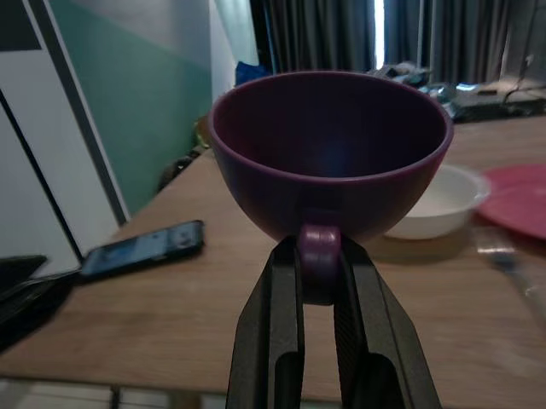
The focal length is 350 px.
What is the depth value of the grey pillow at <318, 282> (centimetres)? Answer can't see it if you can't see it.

can't see it

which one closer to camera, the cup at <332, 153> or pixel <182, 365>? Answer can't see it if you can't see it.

the cup at <332, 153>

